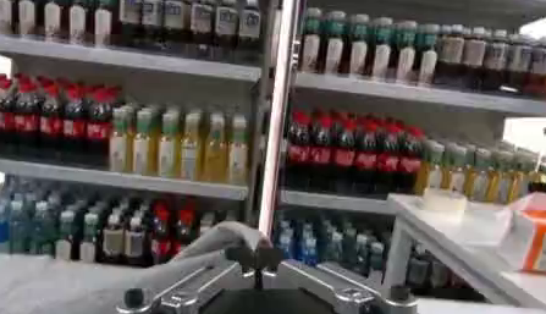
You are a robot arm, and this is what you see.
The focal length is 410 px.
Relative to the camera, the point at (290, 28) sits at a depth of 106cm.
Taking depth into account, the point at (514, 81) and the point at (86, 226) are 141cm apart.
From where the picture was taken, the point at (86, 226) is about 121cm away.
